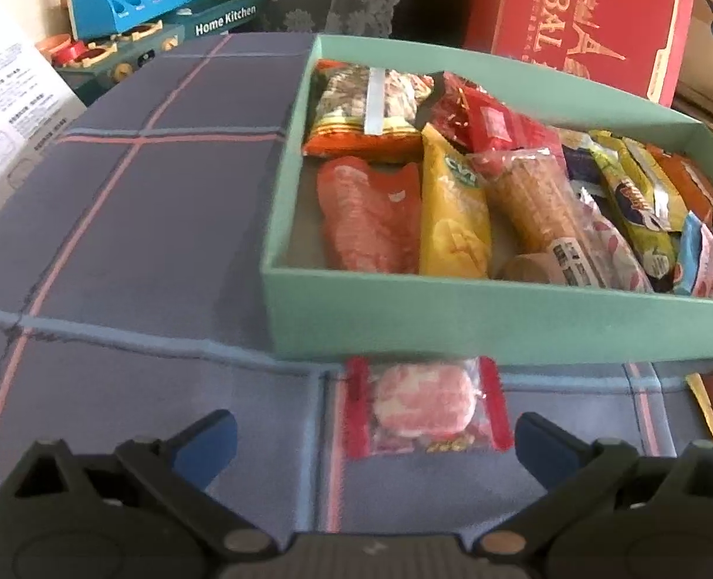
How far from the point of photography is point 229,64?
1.234 feet

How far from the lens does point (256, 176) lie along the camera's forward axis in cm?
25.9

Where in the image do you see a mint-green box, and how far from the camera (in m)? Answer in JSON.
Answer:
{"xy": [486, 316], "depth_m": 0.157}

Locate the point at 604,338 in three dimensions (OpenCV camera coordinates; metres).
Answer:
(0.111, 0.021, 0.172)

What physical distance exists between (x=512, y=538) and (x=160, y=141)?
0.317 metres

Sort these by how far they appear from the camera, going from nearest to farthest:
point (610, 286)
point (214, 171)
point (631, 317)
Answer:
point (631, 317) → point (610, 286) → point (214, 171)

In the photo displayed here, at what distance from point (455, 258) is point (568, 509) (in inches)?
5.34

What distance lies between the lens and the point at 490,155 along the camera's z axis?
9.31 inches

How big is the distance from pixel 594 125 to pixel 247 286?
0.325 metres

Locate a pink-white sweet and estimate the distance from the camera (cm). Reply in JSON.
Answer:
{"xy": [423, 406], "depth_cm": 16.3}

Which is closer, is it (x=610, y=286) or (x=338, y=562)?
(x=338, y=562)

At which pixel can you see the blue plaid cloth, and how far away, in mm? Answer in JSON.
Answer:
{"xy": [134, 261], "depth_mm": 211}

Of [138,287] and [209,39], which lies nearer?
[138,287]

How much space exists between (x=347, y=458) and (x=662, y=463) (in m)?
0.114

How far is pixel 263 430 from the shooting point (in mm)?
162

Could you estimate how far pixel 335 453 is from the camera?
0.160 m

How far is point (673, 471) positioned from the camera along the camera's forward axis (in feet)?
0.218

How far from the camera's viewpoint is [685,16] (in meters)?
0.431

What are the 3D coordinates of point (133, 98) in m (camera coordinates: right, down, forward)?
(-0.199, -0.171, 0.326)

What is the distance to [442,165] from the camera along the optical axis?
8.88 inches
